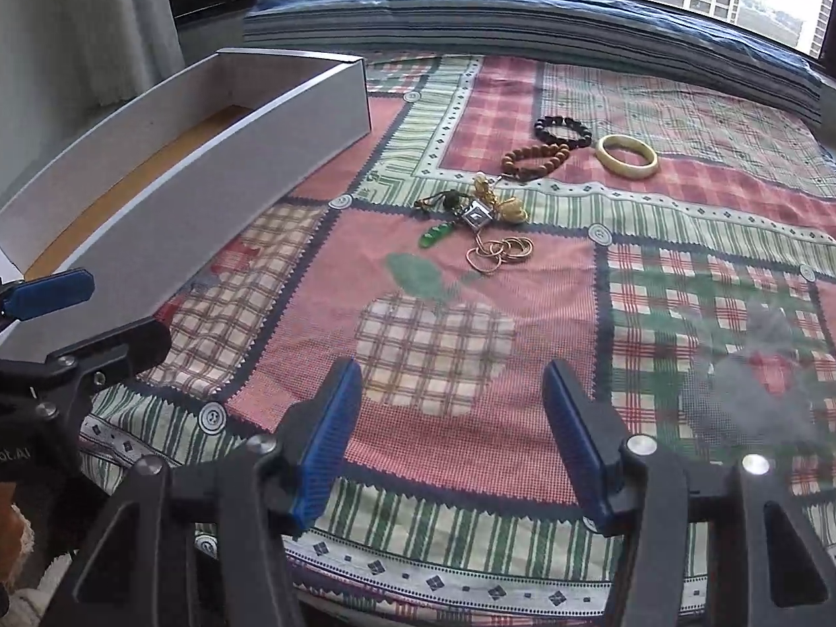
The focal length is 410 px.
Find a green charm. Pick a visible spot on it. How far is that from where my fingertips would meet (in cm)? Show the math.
Where the fingertips would meet: pixel (454, 368), depth: about 12.9 cm
Green charm: pixel (440, 231), depth: about 35.2 cm
Ahead = object depth - fingertip depth = 35.2 - 12.9 = 22.3 cm
Right of the fingertips: about -1.0 cm
Down from the fingertips: about -5.9 cm
Total distance = sqrt(ahead^2 + right^2 + down^2) = sqrt(22.3^2 + (-1.0)^2 + (-5.9)^2) = 23.1 cm
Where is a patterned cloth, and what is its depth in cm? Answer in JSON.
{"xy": [729, 296], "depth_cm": 29.2}
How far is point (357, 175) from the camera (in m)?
0.418
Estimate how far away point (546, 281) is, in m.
0.310
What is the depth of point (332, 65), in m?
0.419
